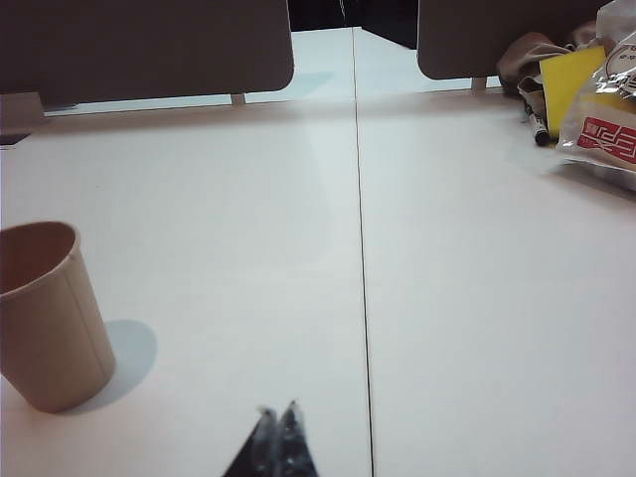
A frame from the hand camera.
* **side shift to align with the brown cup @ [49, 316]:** 13 cm to the left
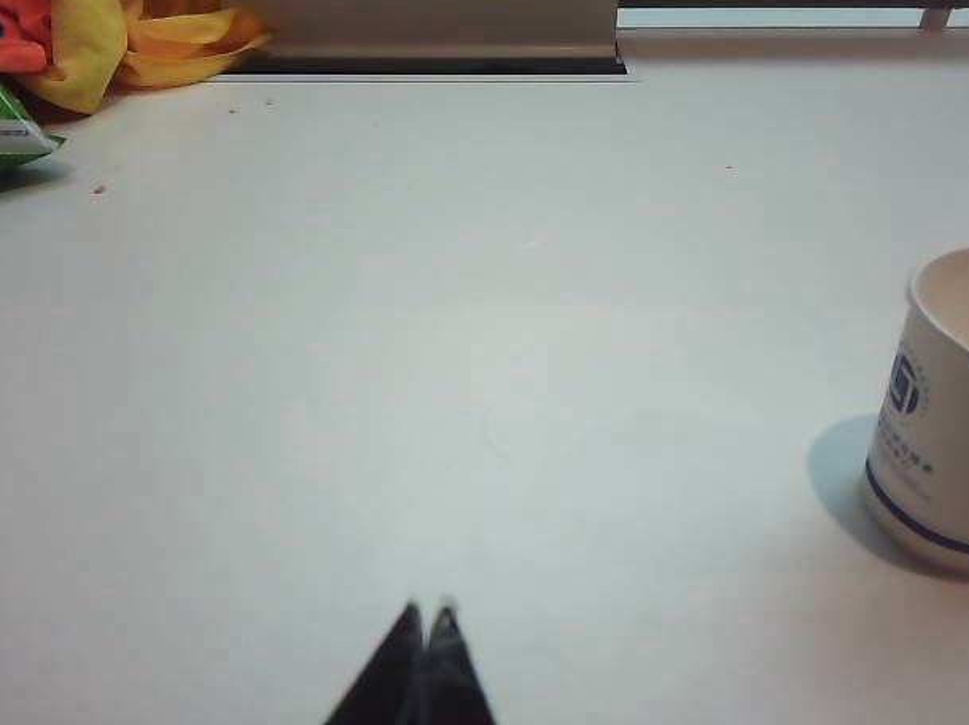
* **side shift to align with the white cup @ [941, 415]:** 13 cm to the right
